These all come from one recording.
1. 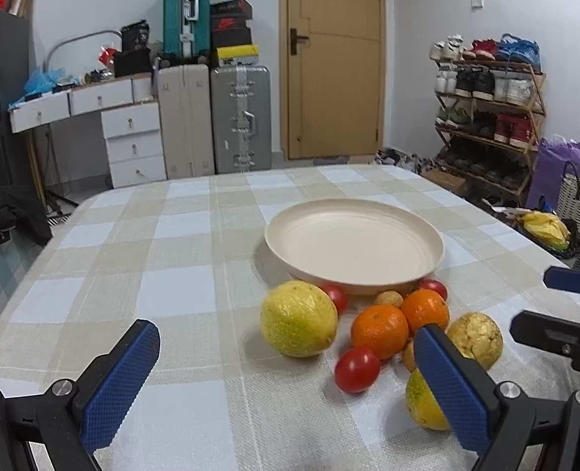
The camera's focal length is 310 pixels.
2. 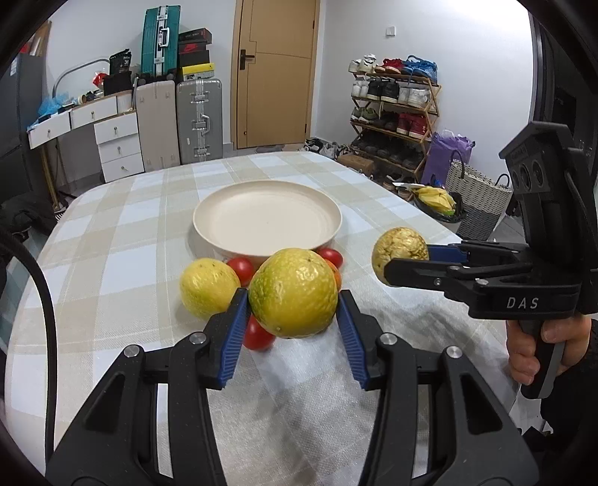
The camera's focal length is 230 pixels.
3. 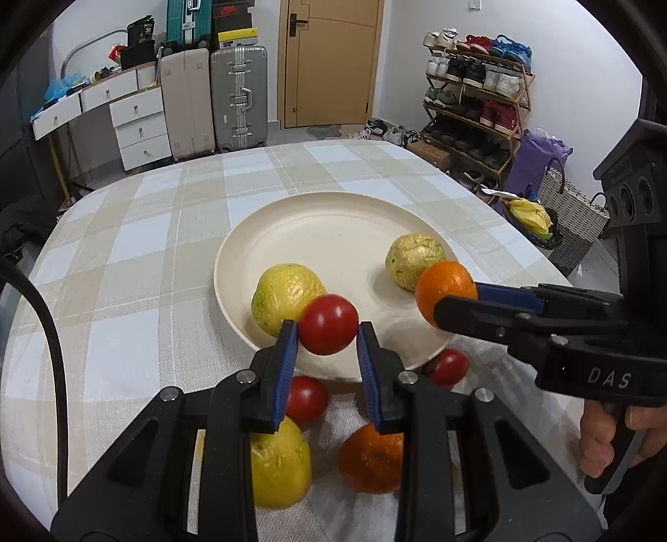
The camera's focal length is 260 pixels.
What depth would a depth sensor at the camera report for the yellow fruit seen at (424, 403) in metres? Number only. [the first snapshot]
0.14
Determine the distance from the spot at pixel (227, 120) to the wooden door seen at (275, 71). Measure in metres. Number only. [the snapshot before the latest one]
0.73
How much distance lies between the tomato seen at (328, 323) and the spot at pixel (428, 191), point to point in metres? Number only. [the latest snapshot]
0.31
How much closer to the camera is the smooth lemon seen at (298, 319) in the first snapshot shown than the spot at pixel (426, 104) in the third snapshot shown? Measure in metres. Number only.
1.20
